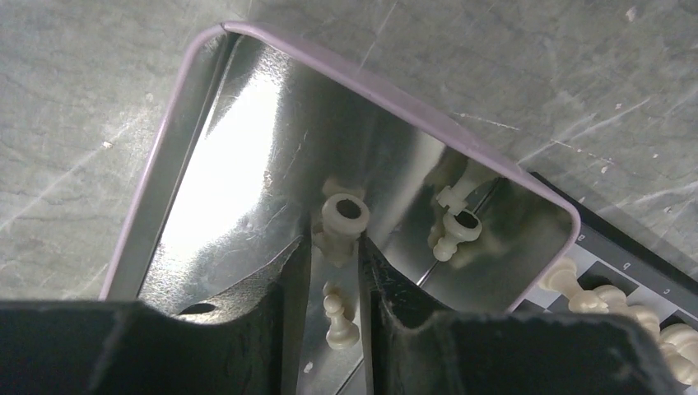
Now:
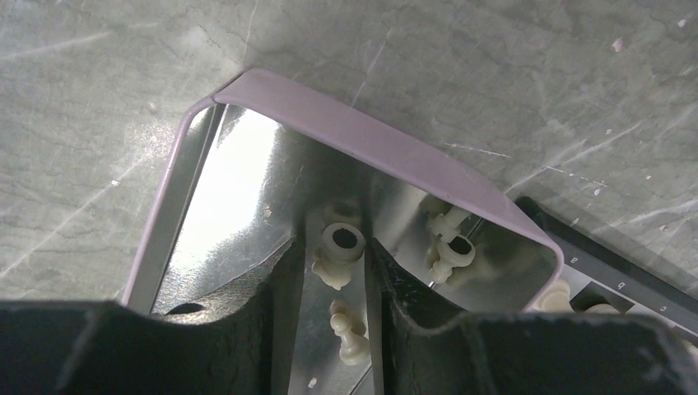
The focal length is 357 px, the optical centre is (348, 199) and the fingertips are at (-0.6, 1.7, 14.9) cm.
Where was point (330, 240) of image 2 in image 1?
[333, 210]
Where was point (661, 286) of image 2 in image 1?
[666, 268]
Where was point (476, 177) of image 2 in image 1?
[487, 145]
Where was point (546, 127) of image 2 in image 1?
[556, 99]
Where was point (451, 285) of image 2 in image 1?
[455, 263]
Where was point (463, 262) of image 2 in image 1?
[470, 237]
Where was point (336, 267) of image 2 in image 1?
[337, 240]
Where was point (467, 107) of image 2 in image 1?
[478, 74]
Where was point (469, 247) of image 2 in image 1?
[476, 221]
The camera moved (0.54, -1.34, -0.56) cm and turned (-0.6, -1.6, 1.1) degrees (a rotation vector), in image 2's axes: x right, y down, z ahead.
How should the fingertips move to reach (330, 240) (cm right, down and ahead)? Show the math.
In image 1: (333, 210)
Lens distortion: small
Corrected for the turn = (333, 210) rotated by (0.6, 1.6, -1.1) degrees = (343, 206)
Parallax in y = 206 − 240 = -34 px
Pixels from centre = 206 − 199 = 7 px
Depth = (focal length × move down − pixels from centre × move ahead) ÷ parallax = (357 × (-1.34) − 7 × (-0.56)) ÷ (-34) = (-478.38 − (-3.92)) ÷ (-34) = -474.46 ÷ (-34) = 14.0 cm
Right of the camera = (x − centre x) × depth ÷ focal length = (330 − 348) × 14.0 ÷ 357 = -0.7 cm
Down from the camera = (y − centre y) × depth ÷ focal length = (240 − 199) × 14.0 ÷ 357 = 1.6 cm
Offset = (right, down, depth) − fingertips = (-0.7, 1.6, 14.0) − (-0.6, 1.7, 14.9) = (-0.1, -0.1, -0.9) cm
Would the fingertips close on that exact spot? yes
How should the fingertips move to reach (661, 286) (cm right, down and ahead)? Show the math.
In image 1: (666, 268)
Lens distortion: small
Corrected for the turn = (666, 268) rotated by (0.6, 1.6, -1.1) degrees = (685, 260)
Parallax in y = 260 − 286 = -26 px
Pixels from centre = 260 − 199 = 61 px
Depth = (focal length × move down − pixels from centre × move ahead) ÷ parallax = (357 × (-1.34) − 61 × (-0.56)) ÷ (-26) = (-478.38 − (-34.16)) ÷ (-26) = -444.22 ÷ (-26) = 17.1 cm
Right of the camera ≈ 15.2 cm
Down from the camera ≈ 4.2 cm
Offset = (right, down, depth) − fingertips = (15.2, 4.2, 17.1) − (-0.6, 1.7, 14.9) = (15.8, 2.5, 2.2) cm
Would the fingertips close on that exact spot? no
